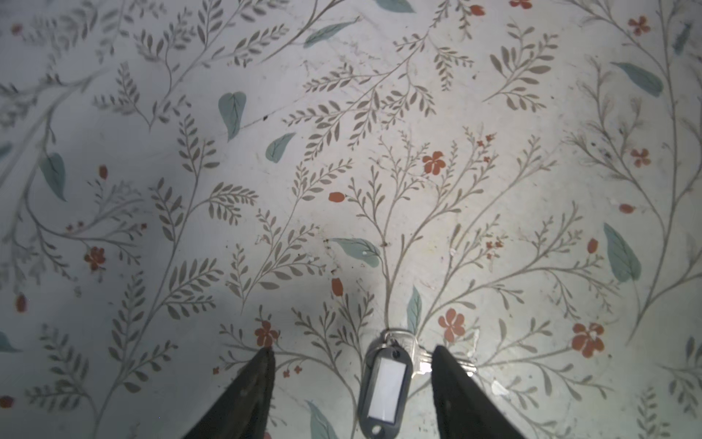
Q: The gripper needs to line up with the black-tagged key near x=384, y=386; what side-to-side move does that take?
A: right by 0.019 meters
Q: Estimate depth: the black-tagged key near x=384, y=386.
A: approx. 0.133 meters
